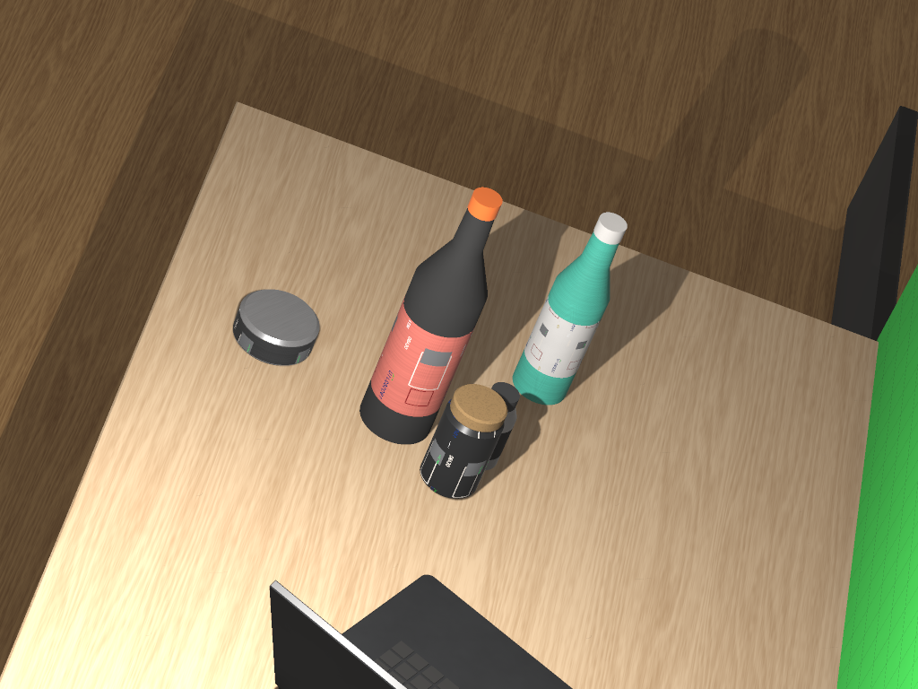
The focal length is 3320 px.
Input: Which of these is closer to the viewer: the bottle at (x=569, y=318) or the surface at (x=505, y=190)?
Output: bottle at (x=569, y=318)
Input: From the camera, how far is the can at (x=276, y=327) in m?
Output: 3.37
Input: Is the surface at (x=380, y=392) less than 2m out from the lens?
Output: No.
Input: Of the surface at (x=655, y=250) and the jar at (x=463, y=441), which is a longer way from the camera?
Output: surface at (x=655, y=250)
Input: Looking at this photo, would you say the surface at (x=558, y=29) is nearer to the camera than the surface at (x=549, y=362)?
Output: No.
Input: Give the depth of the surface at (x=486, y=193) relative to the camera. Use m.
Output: 3.20
